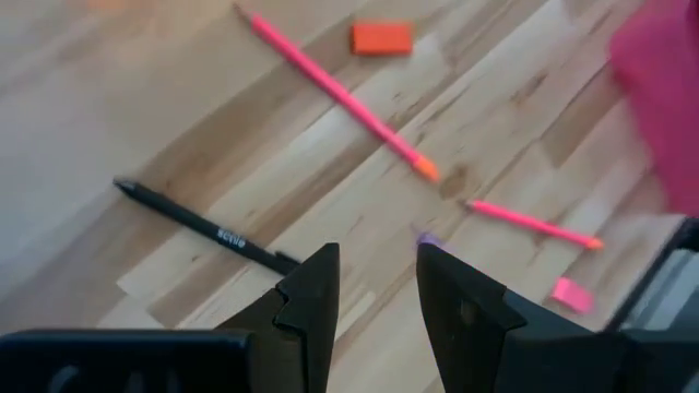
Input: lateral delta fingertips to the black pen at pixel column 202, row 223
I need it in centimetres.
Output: 10 centimetres left
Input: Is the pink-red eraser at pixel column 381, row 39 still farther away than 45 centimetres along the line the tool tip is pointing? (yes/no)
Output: no
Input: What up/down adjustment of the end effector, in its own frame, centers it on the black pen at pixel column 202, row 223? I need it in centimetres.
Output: 3 centimetres down
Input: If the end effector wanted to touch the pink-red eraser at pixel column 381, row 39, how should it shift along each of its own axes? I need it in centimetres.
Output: 1 centimetre right; 8 centimetres up; 18 centimetres forward
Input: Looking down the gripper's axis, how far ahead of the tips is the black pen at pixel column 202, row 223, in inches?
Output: 4 inches
